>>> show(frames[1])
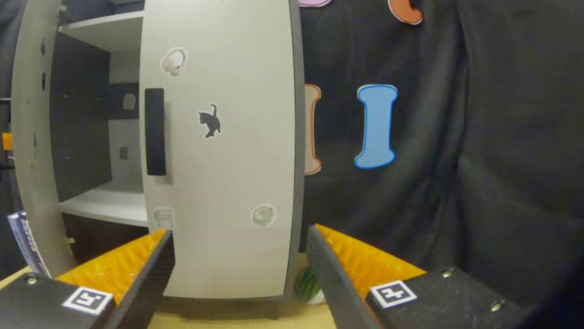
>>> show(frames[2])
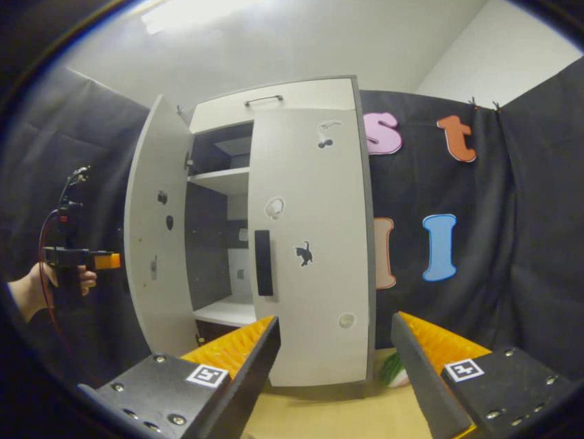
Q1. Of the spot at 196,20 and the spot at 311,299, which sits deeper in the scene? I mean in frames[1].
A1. The spot at 311,299

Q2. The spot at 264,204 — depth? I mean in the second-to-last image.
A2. 442 mm

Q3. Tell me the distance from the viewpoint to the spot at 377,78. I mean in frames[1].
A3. 839 mm

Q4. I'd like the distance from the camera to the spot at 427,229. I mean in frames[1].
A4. 1039 mm

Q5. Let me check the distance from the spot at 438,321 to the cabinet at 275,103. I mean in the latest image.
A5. 1141 mm

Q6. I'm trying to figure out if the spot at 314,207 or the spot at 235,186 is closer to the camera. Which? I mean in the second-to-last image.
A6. The spot at 235,186

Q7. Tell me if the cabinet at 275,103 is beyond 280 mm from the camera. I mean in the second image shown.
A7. Yes

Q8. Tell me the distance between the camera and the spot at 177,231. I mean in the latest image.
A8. 551 mm

